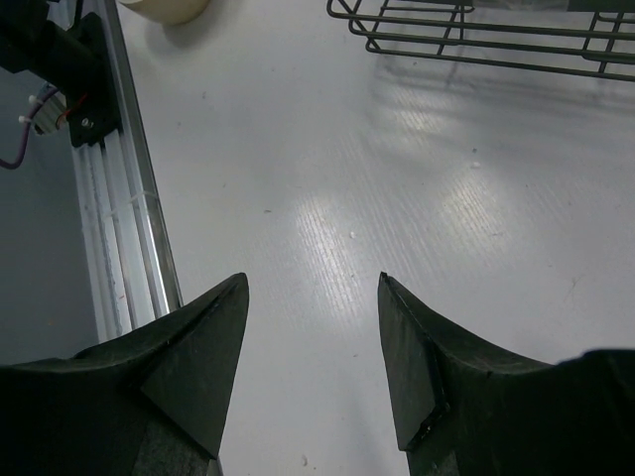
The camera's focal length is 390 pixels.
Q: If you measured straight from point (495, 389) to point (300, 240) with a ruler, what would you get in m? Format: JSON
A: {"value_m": 0.290}
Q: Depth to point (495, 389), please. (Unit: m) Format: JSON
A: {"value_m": 0.045}
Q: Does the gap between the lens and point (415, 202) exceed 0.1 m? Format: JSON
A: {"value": true}
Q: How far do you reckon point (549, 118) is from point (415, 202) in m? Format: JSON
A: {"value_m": 0.112}
